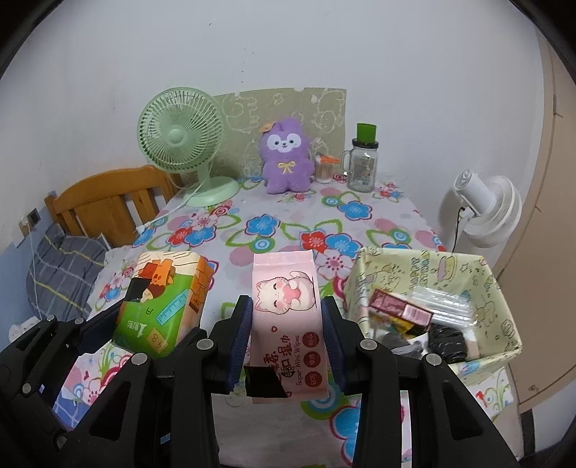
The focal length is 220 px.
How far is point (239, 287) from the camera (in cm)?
34.1
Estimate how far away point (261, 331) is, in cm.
11.1
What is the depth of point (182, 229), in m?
0.483
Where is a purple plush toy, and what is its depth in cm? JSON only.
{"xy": [286, 157], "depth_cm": 54.1}
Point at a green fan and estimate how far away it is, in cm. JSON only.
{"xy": [184, 144], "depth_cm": 41.3}
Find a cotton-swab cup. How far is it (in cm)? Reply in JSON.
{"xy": [324, 169], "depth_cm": 59.7}
